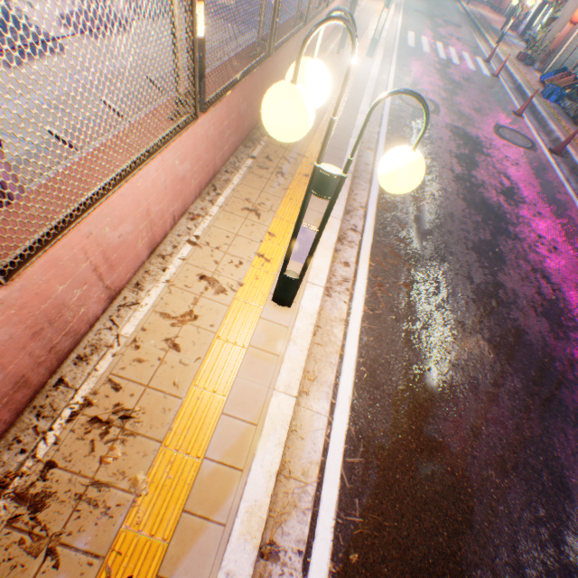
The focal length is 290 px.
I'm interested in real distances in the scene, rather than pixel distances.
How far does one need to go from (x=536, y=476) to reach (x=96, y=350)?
448 cm

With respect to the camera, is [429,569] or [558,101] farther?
[558,101]

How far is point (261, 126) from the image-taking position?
542 centimetres

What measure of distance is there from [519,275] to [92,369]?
20.3 feet

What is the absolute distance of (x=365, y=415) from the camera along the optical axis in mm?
2953

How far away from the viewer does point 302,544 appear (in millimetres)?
2250

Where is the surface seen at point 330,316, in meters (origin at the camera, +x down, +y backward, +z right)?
(0.34, -3.55, 0.52)

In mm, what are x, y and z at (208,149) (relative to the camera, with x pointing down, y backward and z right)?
(-1766, -3658, -1023)

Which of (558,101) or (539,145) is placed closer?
(539,145)

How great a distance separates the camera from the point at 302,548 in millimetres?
2236

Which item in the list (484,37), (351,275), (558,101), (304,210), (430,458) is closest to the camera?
(304,210)

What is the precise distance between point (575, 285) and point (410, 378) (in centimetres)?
425

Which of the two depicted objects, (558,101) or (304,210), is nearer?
(304,210)

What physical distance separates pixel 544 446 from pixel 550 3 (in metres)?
33.4

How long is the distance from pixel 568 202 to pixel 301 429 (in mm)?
8774

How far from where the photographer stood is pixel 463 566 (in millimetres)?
2406

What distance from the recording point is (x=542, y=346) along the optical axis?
13.4ft

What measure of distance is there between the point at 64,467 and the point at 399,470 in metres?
2.76

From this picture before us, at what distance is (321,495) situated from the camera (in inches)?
97.4

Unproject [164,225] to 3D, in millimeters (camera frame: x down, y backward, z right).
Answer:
(-716, -3252, -1397)

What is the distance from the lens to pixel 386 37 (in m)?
13.2

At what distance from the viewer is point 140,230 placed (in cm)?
281

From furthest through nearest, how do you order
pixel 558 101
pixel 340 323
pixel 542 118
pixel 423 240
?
1. pixel 558 101
2. pixel 542 118
3. pixel 423 240
4. pixel 340 323
